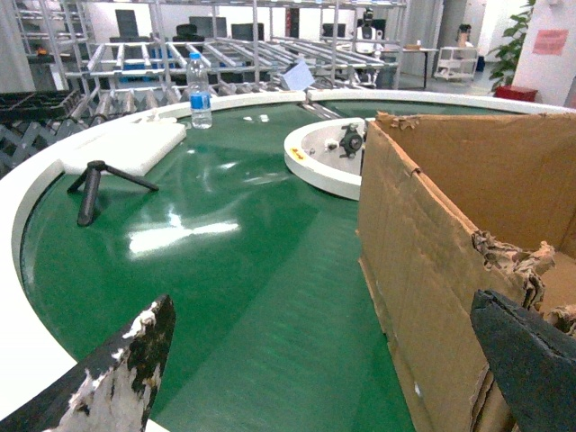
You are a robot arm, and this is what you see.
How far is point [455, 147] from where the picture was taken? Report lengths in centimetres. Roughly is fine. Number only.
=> 44
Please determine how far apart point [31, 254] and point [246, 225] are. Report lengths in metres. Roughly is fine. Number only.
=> 0.32
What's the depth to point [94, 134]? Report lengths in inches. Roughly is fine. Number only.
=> 36
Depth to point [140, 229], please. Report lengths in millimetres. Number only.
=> 604
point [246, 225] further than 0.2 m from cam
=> yes
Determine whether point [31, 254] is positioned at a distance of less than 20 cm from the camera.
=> no
